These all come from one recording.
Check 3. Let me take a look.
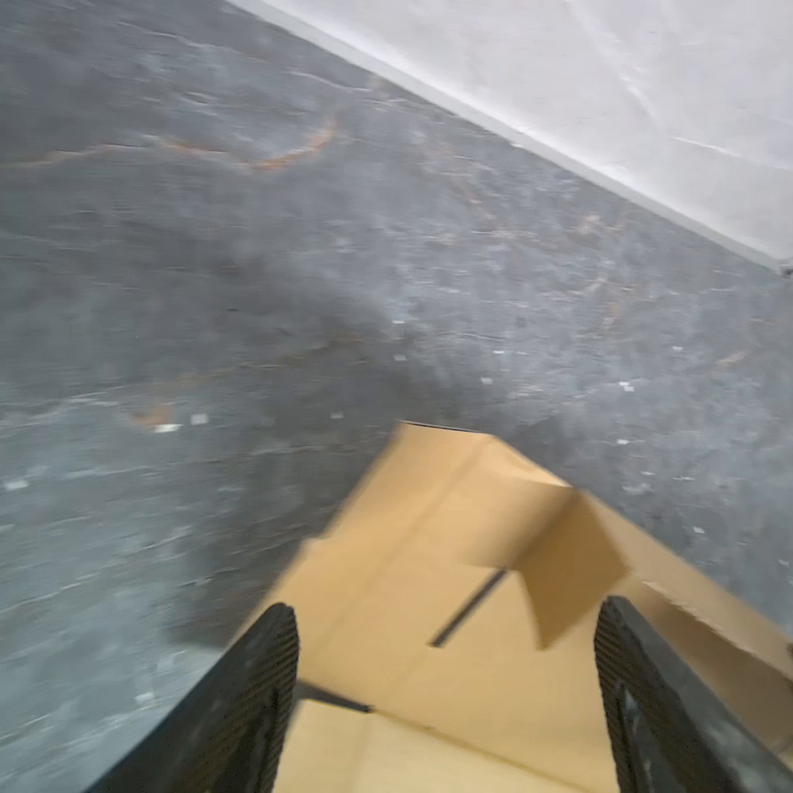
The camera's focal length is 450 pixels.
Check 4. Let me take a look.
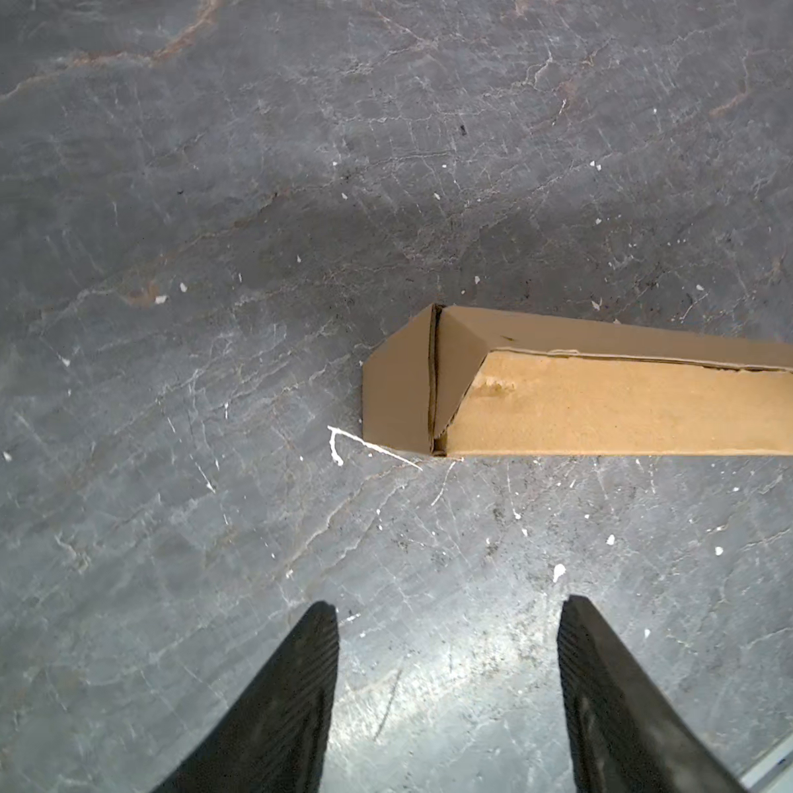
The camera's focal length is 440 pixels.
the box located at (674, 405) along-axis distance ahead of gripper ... 0.10 m.
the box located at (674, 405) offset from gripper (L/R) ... 0.10 m right.
